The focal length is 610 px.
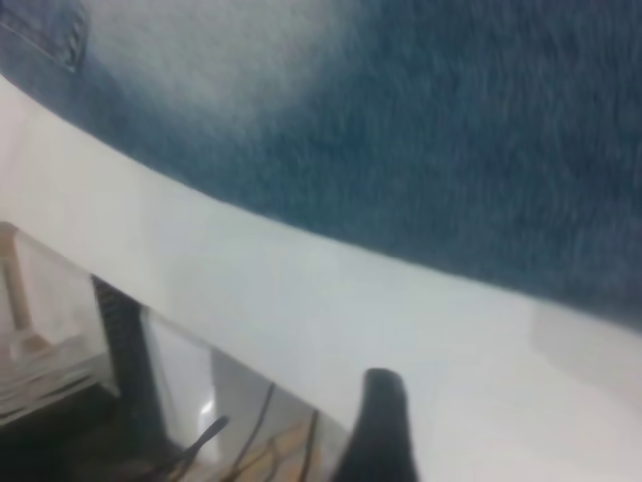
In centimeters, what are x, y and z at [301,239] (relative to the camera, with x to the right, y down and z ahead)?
(-0.5, -0.3, 22.0)

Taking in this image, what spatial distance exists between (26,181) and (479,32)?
31.1 cm

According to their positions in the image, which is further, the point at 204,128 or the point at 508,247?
the point at 204,128

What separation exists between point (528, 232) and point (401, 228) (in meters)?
0.040

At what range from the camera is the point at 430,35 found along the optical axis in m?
0.156

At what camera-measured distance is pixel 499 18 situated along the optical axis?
0.145m

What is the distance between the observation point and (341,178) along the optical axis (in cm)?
18.8

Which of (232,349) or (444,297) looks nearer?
(444,297)

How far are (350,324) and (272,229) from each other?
4.7 cm

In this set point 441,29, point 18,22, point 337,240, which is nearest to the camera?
point 441,29

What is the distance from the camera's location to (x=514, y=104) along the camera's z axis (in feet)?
0.482

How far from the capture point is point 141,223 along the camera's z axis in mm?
292

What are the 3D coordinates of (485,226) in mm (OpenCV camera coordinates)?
(45, -6, 162)

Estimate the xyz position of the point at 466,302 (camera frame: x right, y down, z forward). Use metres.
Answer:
(0.044, 0.016, 0.181)

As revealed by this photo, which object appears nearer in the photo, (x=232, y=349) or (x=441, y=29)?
(x=441, y=29)

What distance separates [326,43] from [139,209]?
15.1 centimetres

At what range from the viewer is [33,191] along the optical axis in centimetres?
37.0

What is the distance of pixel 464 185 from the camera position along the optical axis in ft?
0.532

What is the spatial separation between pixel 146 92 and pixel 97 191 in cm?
9.7

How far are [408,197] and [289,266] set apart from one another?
0.222 feet

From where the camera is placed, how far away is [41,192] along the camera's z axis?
36.2 centimetres

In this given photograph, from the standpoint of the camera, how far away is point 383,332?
0.674 feet

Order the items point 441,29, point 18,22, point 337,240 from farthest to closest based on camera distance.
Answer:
point 18,22, point 337,240, point 441,29
